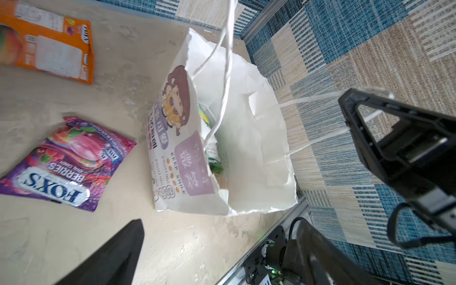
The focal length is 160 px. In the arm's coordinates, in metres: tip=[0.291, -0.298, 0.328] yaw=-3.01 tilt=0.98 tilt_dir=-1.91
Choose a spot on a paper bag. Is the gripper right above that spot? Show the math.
Paper bag: at (198, 194)
Going straight down, the gripper lands at: (134, 212)
Error right in the image ~ 0.039 m
Error up in the image ~ 0.025 m
Image right, in the arm's axes = (cos(yaw), sin(yaw)) = (cos(-3.01), sin(-3.01)) = (-0.991, -0.131)
Image up, in the arm's axes = (-sin(yaw), cos(yaw)) = (0.131, -0.991)
Move = error right * image right + error up * image up = 0.039 * (-0.991, -0.131) + 0.025 * (0.131, -0.991) = (-0.035, -0.030) m
New position = tip + move = (0.291, -0.298) + (-0.035, -0.030) = (0.256, -0.328) m
Length of the move = sqrt((-0.035)**2 + (-0.030)**2) = 0.046 m
Lined up (within 0.02 m)? 0.046 >= 0.02, so no
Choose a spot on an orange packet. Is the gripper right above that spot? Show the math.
Orange packet: at (45, 40)
Going straight down, the gripper lands at: (134, 212)
Error right in the image ~ -0.204 m
Error up in the image ~ 0.285 m
Image right, in the arm's axes = (cos(yaw), sin(yaw)) = (cos(-3.01), sin(-3.01)) = (-0.991, -0.131)
Image up, in the arm's axes = (-sin(yaw), cos(yaw)) = (0.131, -0.991)
Move = error right * image right + error up * image up = -0.204 * (-0.991, -0.131) + 0.285 * (0.131, -0.991) = (0.239, -0.256) m
New position = tip + move = (0.291, -0.298) + (0.239, -0.256) = (0.530, -0.554) m
Length of the move = sqrt(0.239**2 + (-0.256)**2) = 0.350 m
Lined up (within 0.02 m)? 0.350 >= 0.02, so no
